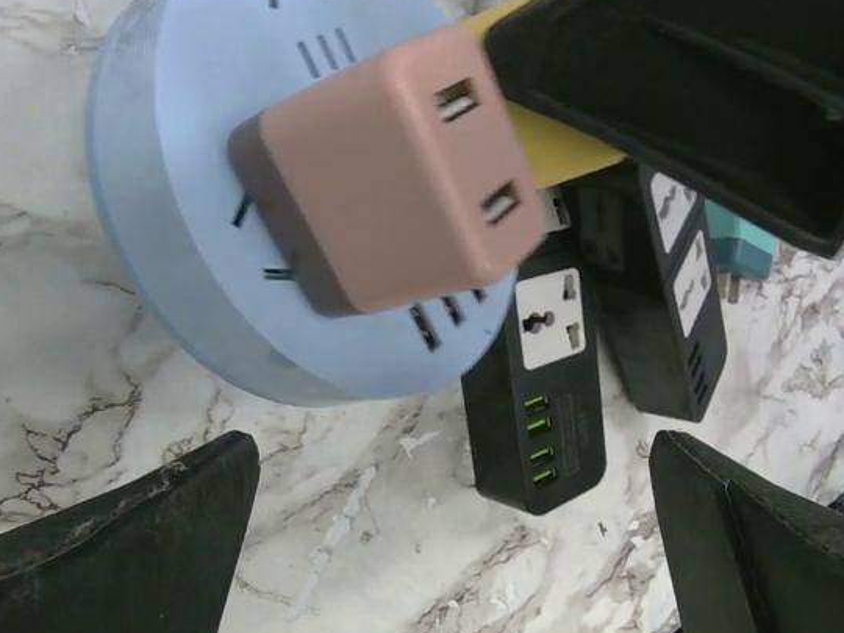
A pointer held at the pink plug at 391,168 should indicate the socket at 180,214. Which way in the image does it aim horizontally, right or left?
left
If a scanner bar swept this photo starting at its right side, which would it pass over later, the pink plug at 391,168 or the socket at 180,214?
the socket
